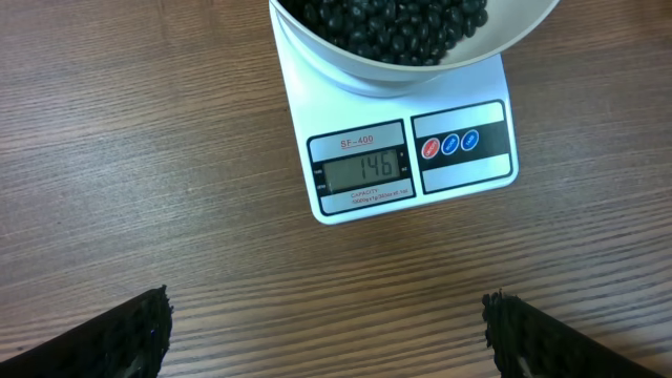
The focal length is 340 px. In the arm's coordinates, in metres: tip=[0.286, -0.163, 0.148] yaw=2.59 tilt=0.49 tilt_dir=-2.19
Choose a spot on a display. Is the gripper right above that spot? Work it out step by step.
Display: at (370, 168)
Going straight down, the gripper lands at: (326, 241)
Offset right in the picture ≈ 0.029 m
Offset up in the picture ≈ 0.053 m
Picture right, in the arm's axes = (cos(yaw), sin(yaw)) = (cos(2.59), sin(2.59)) = (-0.852, 0.524)
Picture up, in the arm's axes = (-sin(yaw), cos(yaw)) = (-0.524, -0.852)
Move = offset right × picture right + offset up × picture up = 0.029 × (-0.852, 0.524) + 0.053 × (-0.524, -0.852) = (-0.052, -0.030) m
New position = tip + move = (0.286, -0.163) + (-0.052, -0.030) = (0.234, -0.193) m
Length of the move = √((-0.052)² + (-0.030)²) = 0.060 m
Lined up (within 0.02 m)? 0.060 ≥ 0.02, so no
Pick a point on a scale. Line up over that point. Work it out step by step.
Scale: at (412, 150)
Going straight down, the gripper lands at: (326, 241)
Offset right in the picture ≈ 0.058 m
Offset up in the picture ≈ 0.066 m
Picture right, in the arm's axes = (cos(yaw), sin(yaw)) = (cos(2.59), sin(2.59)) = (-0.852, 0.524)
Picture up, in the arm's axes = (-sin(yaw), cos(yaw)) = (-0.524, -0.852)
Move = offset right × picture right + offset up × picture up = 0.058 × (-0.852, 0.524) + 0.066 × (-0.524, -0.852) = (-0.084, -0.026) m
New position = tip + move = (0.286, -0.163) + (-0.084, -0.026) = (0.202, -0.189) m
Length of the move = √((-0.084)² + (-0.026)²) = 0.088 m
Lined up before moving (within 0.02 m)? 0.088 ≥ 0.02, so no
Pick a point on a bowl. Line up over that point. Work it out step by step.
Bowl: at (517, 19)
Going straight down, the gripper lands at: (326, 241)
Offset right in the picture ≈ 0.096 m
Offset up in the picture ≈ 0.126 m
Picture right, in the arm's axes = (cos(yaw), sin(yaw)) = (cos(2.59), sin(2.59)) = (-0.852, 0.524)
Picture up, in the arm's axes = (-sin(yaw), cos(yaw)) = (-0.524, -0.852)
Move = offset right × picture right + offset up × picture up = 0.096 × (-0.852, 0.524) + 0.126 × (-0.524, -0.852) = (-0.148, -0.057) m
New position = tip + move = (0.286, -0.163) + (-0.148, -0.057) = (0.138, -0.220) m
Length of the move = √((-0.148)² + (-0.057)²) = 0.159 m
Lined up before moving (within 0.02 m)? 0.159 ≥ 0.02, so no
